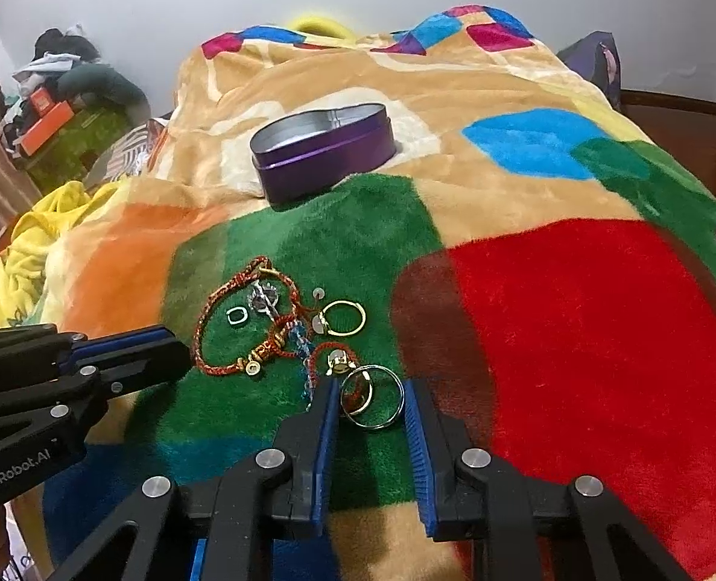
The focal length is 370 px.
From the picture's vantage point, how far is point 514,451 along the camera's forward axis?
0.333ft

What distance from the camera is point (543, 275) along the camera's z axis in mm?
135

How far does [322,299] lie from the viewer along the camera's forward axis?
0.163m

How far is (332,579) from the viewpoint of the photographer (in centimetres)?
8.8

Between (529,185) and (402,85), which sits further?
(402,85)

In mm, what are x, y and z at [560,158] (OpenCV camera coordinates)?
(121, -80, 190)

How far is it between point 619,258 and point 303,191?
17.7cm

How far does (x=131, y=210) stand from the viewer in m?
0.249

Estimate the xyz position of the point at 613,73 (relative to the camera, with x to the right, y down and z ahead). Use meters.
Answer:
(0.919, -0.797, 0.944)

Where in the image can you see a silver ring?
[370, 396]

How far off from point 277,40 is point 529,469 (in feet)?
2.667

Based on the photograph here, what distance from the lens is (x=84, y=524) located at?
0.100 meters

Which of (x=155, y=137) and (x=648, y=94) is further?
(x=648, y=94)

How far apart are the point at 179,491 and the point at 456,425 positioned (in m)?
0.069

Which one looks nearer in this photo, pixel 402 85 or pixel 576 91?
pixel 402 85

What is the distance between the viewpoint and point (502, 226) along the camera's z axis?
15.6 centimetres

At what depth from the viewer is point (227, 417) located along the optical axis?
0.427ft

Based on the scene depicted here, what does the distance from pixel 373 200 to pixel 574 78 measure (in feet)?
1.631
